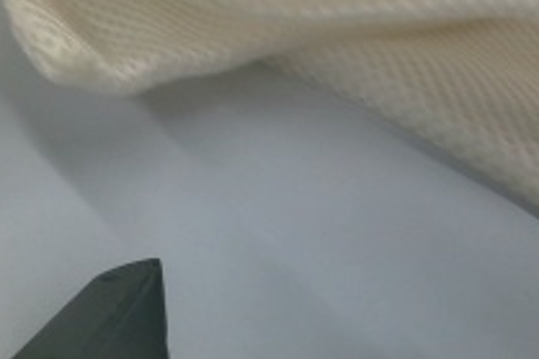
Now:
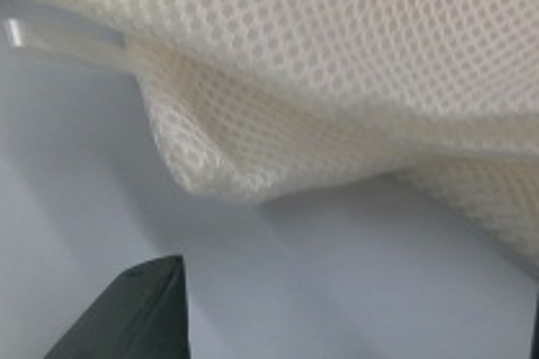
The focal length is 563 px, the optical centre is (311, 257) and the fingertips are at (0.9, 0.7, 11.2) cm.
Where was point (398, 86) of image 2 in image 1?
out of view
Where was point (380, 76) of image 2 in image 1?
out of view
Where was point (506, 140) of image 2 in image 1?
[360, 2]
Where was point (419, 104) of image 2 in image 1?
out of view
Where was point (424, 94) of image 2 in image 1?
out of view
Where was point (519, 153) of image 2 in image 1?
[374, 14]
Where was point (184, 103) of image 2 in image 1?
out of view
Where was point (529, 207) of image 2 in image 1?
[411, 80]
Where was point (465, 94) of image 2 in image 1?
out of view
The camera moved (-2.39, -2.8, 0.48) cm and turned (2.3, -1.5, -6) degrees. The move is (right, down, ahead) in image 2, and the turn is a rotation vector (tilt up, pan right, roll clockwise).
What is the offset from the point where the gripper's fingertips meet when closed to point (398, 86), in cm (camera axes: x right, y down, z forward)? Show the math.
Match in image 1: out of view, so can't triangulate
Depth ~ 13.3 cm
Right of the camera = (x - centre x) * depth / focal length = (398 - 311) * 13.3 / 563 = 2.1 cm
Down from the camera = (y - centre y) * depth / focal length = (86 - 257) * 13.3 / 563 = -4.0 cm
From the fingertips = (right, down, depth) - fingertips = (2.1, -4.0, 13.3) - (0.9, 0.7, 11.2) = (1.2, -4.7, 2.1) cm
If I closed now, would that point be between the fingertips? no
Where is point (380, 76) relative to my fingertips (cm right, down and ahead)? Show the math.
Match in image 1: out of view, so can't triangulate
Depth ~ 13.2 cm
Right of the camera = (x - centre x) * depth / focal length = (380 - 311) * 13.2 / 563 = 1.6 cm
Down from the camera = (y - centre y) * depth / focal length = (76 - 257) * 13.2 / 563 = -4.2 cm
From the fingertips = (right, down, depth) - fingertips = (1.6, -4.2, 13.2) - (0.9, 0.7, 11.2) = (0.7, -4.9, 2.0) cm
If I closed now, would that point be between the fingertips? no
